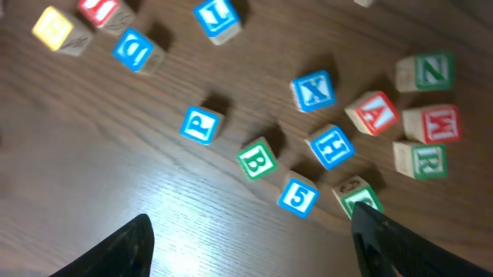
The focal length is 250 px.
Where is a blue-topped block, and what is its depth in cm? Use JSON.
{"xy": [312, 88], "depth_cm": 22.0}
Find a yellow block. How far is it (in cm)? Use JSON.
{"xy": [51, 29], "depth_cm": 23.3}
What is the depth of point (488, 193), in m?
0.247
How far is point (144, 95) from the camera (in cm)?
26.5
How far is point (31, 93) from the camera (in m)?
0.276
